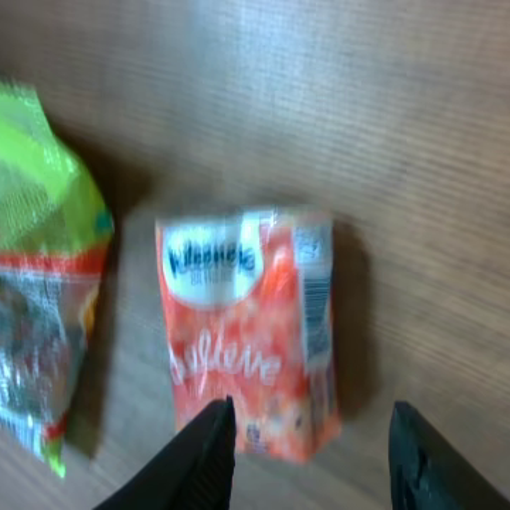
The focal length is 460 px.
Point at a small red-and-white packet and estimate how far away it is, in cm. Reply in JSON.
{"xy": [245, 262], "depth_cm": 13.1}
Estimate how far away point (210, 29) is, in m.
0.167
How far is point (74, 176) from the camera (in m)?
0.154
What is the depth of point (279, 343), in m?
0.132
